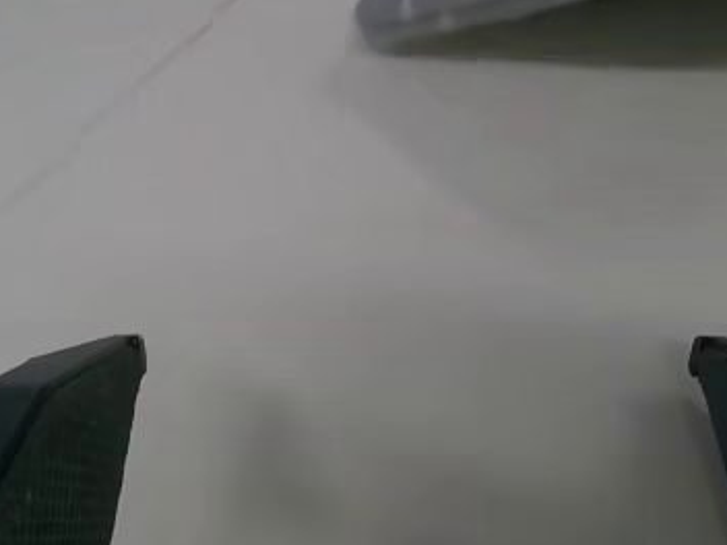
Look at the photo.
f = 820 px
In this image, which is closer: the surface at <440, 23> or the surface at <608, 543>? The surface at <608, 543>
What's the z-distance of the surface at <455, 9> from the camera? Around 6.6 inches
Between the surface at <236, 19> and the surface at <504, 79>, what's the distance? Around 4.5 inches
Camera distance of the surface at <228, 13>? Around 10.1 inches
